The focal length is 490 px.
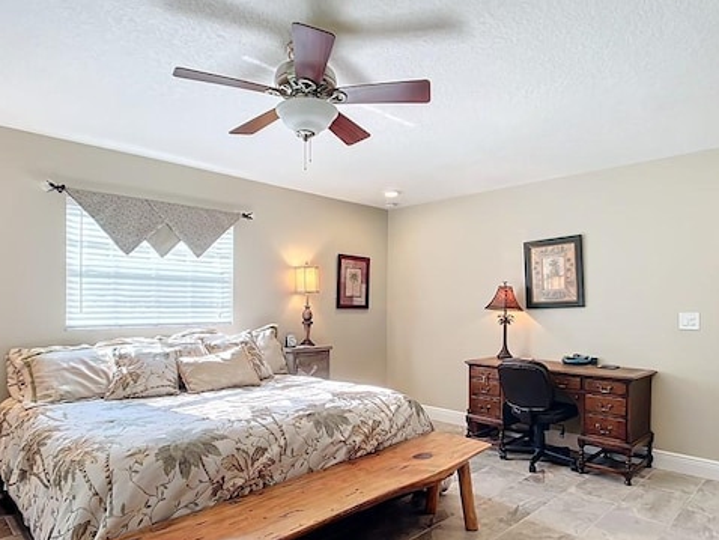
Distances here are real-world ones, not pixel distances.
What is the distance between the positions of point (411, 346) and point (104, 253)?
333 cm

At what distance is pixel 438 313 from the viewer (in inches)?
213

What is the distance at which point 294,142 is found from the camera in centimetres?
363

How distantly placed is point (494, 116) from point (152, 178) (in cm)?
269

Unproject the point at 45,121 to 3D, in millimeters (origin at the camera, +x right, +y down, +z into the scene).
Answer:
(-2048, -964, 3283)

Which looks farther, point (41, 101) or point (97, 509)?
point (41, 101)

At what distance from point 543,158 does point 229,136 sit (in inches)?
96.7

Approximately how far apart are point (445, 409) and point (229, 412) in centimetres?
329

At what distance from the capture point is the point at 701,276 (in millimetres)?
3689

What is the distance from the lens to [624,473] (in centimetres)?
346

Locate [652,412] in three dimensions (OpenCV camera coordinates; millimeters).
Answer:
(2340, 1148, 3850)

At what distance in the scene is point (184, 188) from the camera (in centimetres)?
424

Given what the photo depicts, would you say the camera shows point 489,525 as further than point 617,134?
No

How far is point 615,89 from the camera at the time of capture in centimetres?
276

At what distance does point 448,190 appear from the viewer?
16.7 ft

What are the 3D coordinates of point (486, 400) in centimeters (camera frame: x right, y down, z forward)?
(116, 120, 440)

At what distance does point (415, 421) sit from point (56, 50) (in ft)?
9.14

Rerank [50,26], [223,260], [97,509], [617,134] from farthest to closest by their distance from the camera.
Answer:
[223,260], [617,134], [50,26], [97,509]

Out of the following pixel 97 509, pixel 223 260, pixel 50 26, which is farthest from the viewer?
pixel 223 260

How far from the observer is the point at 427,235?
558 cm

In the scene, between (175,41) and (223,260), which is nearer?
(175,41)

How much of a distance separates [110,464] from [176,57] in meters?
1.89

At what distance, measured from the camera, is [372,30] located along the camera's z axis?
222 cm
